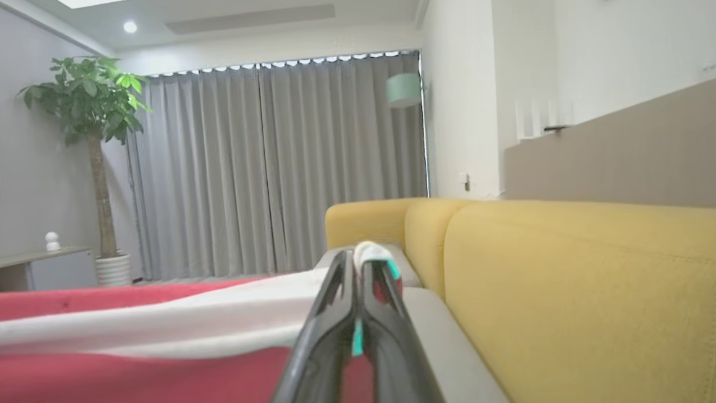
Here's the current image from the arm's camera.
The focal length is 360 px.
Say the depth of the tall potted plant at (87, 103). [feet] Reply in plain English. Somewhere near 9ft.
What's the distance from my viewpoint to the recessed spotlight at (129, 27)? [feet] Reply in plain English. The depth is 10ft.
Farther one, the beige panelled wall at (652, 152) or the spot at (683, 222)? Reply in plain English. The beige panelled wall at (652, 152) is farther.
Estimate the true distance between the beige panelled wall at (652, 152) and the tall potted plant at (87, 103). [feet] Reply in plain English. Roughly 11ft.
Based on this photo, what's the distance between the recessed spotlight at (129, 27) and the yellow sofa at (617, 290)? [feet] Reply in plain English. They're about 13ft apart.
How far does the camera sit from the spot at (366, 178)? [feet] Reply in plain English. Roughly 11ft.
